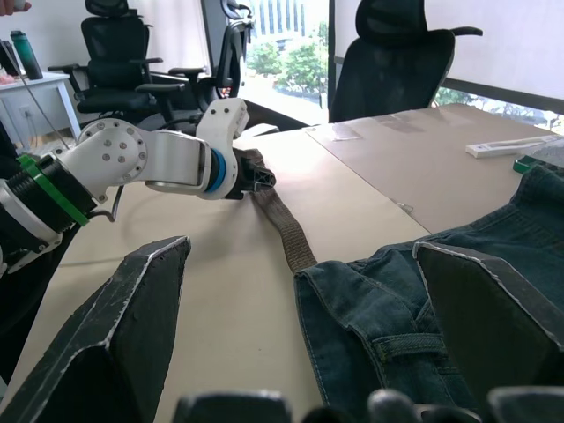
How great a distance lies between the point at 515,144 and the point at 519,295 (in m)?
0.629

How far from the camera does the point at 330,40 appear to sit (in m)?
1.510

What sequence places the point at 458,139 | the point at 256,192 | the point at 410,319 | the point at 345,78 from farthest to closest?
the point at 345,78, the point at 458,139, the point at 256,192, the point at 410,319

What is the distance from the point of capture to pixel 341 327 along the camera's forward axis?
25.5cm

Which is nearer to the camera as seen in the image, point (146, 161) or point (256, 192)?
point (146, 161)

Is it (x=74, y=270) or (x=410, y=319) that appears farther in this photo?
(x=74, y=270)

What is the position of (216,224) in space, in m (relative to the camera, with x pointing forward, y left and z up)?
(0.401, 0.079, -0.017)

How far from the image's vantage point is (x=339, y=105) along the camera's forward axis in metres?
1.211

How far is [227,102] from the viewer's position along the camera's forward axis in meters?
0.417

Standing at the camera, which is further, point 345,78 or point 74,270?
point 345,78

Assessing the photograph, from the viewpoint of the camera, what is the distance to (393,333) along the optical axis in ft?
0.762

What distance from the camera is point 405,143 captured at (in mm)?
623

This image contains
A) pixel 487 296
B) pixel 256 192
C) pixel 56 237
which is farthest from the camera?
pixel 256 192

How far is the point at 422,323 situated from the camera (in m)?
0.244

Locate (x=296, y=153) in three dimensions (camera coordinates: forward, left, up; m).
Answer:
(0.597, -0.021, 0.096)

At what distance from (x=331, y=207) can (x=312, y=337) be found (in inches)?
8.11

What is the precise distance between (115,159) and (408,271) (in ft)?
0.890

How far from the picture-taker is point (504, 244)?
337mm

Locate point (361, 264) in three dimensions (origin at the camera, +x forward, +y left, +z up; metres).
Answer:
(0.317, -0.071, -0.050)

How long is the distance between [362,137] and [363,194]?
237 millimetres

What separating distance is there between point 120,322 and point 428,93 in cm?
96.0

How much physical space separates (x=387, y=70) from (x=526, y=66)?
34.4 cm

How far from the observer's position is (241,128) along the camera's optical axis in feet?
1.390
